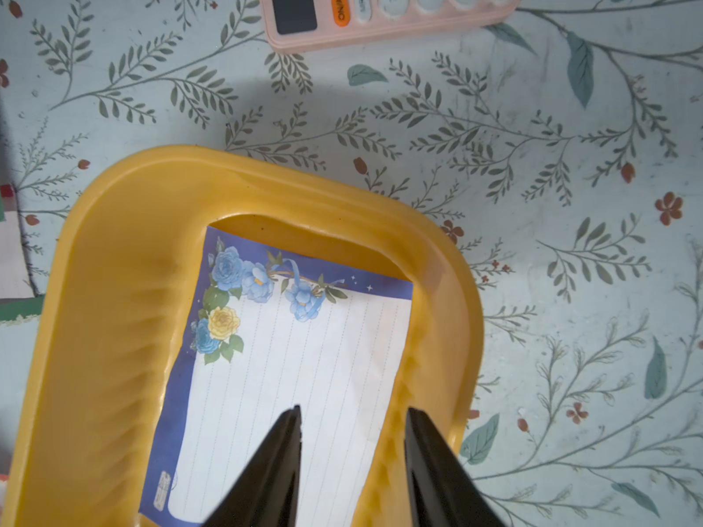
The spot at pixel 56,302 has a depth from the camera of 4in.
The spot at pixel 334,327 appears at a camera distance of 6in.
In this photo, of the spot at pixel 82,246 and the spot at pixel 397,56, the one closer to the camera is the spot at pixel 82,246.
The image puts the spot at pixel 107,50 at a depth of 7in.
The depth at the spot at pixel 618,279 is 7in.
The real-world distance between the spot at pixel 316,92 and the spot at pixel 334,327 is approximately 5in.
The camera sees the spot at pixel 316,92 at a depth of 7in.
